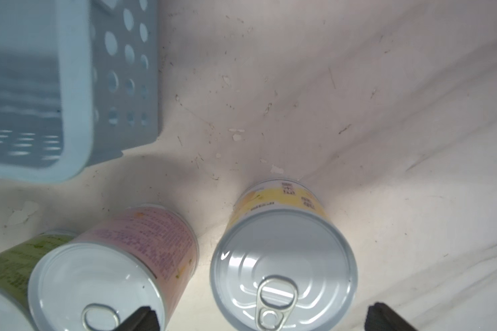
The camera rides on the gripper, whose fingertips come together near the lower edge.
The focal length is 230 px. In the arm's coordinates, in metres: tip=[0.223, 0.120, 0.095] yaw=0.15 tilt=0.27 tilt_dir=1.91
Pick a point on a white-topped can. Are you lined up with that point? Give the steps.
White-topped can: at (282, 266)
Spot straight below the gripper: (263, 282)
Error right in the picture ≈ 0.009 m
Error up in the picture ≈ 0.009 m
Picture right, in the arm's axes = (cos(yaw), sin(yaw)) = (cos(0.15), sin(0.15)) = (0.989, 0.149)
Picture up, in the arm's axes = (-sin(yaw), cos(yaw)) = (-0.149, 0.989)
Move = error right * picture right + error up * picture up = 0.009 * (0.989, 0.149) + 0.009 * (-0.149, 0.989) = (0.008, 0.010) m
Target = tip + move = (0.223, 0.120) + (0.008, 0.010) = (0.231, 0.130) m
Length of the move = sqrt(0.008^2 + 0.010^2) = 0.013 m
Lined up (within 0.02 m)? 0.013 < 0.02, so yes
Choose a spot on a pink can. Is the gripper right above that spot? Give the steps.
Pink can: at (126, 266)
Spot straight below the gripper: (263, 282)
Error right in the picture ≈ -0.071 m
Error up in the picture ≈ 0.009 m
Picture right, in the arm's axes = (cos(yaw), sin(yaw)) = (cos(0.15), sin(0.15)) = (0.989, 0.149)
Picture up, in the arm's axes = (-sin(yaw), cos(yaw)) = (-0.149, 0.989)
Move = error right * picture right + error up * picture up = -0.071 * (0.989, 0.149) + 0.009 * (-0.149, 0.989) = (-0.072, -0.002) m
Target = tip + move = (0.223, 0.120) + (-0.072, -0.002) = (0.151, 0.118) m
Length of the move = sqrt((-0.072)^2 + (-0.002)^2) = 0.072 m
Lined up (within 0.02 m)? 0.072 >= 0.02, so no
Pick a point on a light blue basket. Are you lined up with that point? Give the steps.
Light blue basket: at (50, 61)
Spot straight below the gripper: (263, 282)
Error right in the picture ≈ -0.146 m
Error up in the picture ≈ 0.115 m
Picture right, in the arm's axes = (cos(yaw), sin(yaw)) = (cos(0.15), sin(0.15)) = (0.989, 0.149)
Picture up, in the arm's axes = (-sin(yaw), cos(yaw)) = (-0.149, 0.989)
Move = error right * picture right + error up * picture up = -0.146 * (0.989, 0.149) + 0.115 * (-0.149, 0.989) = (-0.162, 0.092) m
Target = tip + move = (0.223, 0.120) + (-0.162, 0.092) = (0.061, 0.212) m
Length of the move = sqrt((-0.162)^2 + 0.092^2) = 0.186 m
Lined up (within 0.02 m)? 0.186 >= 0.02, so no
